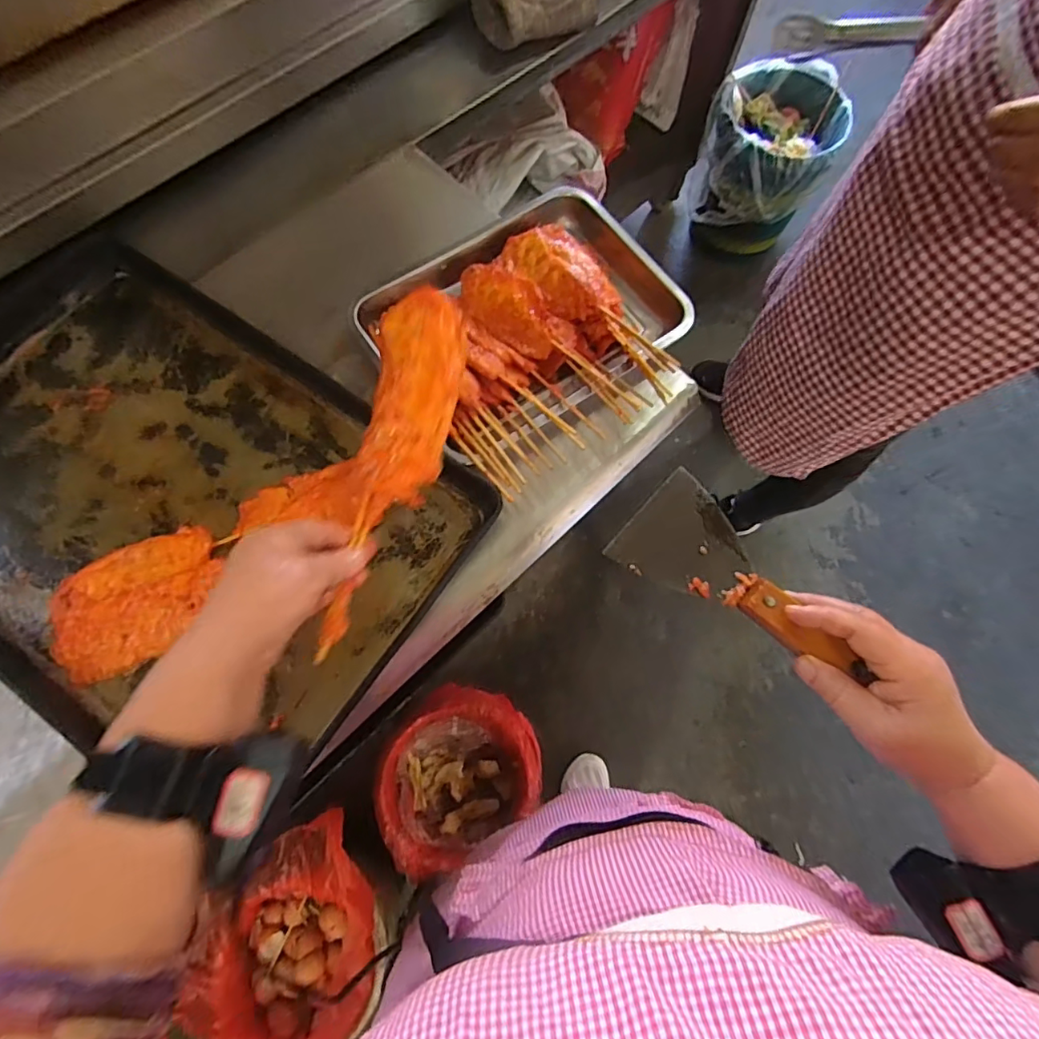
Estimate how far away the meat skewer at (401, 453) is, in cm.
38.9
